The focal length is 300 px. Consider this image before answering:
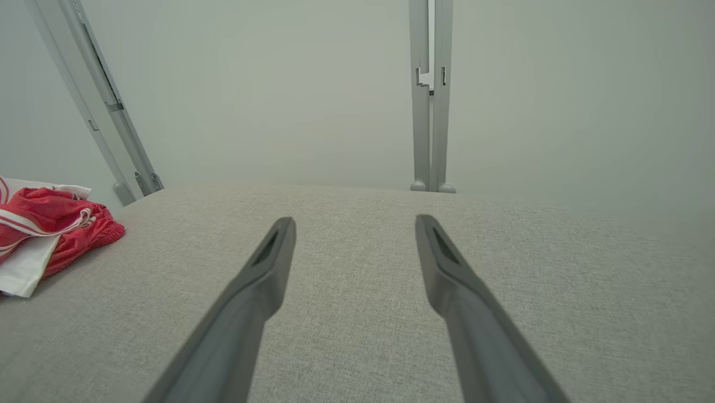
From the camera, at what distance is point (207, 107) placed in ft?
2.870

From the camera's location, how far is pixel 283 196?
485mm

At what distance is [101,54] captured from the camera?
2.960 ft

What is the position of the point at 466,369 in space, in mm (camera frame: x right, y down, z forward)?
(25, 38, 69)

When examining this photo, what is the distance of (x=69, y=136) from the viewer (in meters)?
0.866

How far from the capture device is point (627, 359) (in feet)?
0.677

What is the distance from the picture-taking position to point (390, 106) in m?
0.704

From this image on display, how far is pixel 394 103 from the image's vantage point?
69.7cm

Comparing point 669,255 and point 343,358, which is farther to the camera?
point 669,255

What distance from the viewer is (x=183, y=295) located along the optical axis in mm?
304

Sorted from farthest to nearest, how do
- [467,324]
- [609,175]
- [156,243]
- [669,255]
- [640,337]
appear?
[609,175] → [156,243] → [669,255] → [640,337] → [467,324]

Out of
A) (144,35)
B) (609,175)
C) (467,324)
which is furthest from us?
(144,35)

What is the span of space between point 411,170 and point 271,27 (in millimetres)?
479

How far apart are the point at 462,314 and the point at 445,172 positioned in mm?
690

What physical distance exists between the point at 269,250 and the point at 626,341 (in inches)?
10.50

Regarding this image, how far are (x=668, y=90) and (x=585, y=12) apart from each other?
7.68 inches

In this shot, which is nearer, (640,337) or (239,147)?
(640,337)

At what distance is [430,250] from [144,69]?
111.6 cm

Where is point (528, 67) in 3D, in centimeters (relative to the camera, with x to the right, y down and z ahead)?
(31.9, -25.0, 57.1)

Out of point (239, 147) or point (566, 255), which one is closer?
point (566, 255)

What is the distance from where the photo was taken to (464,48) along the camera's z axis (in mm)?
592

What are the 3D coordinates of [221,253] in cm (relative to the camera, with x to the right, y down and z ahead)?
(-16.4, 6.3, 35.8)

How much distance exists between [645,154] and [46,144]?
147.3 centimetres
